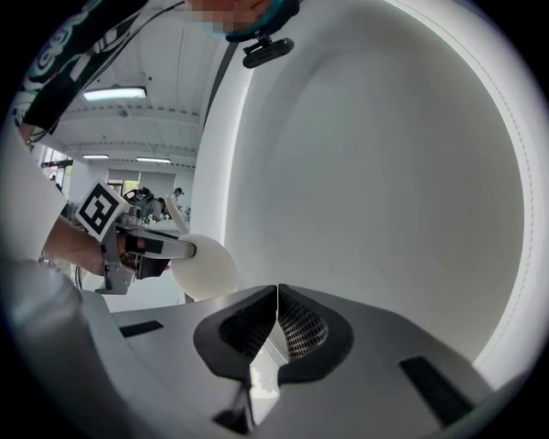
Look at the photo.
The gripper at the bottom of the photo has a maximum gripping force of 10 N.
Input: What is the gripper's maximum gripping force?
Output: 10 N
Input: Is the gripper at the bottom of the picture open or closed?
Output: Closed, or nearly so
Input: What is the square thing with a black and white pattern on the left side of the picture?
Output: It is a printed square marker, like a fiducial tag.
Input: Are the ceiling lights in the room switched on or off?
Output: The ceiling lights are switched on.
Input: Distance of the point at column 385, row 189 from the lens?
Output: 0.103 metres.
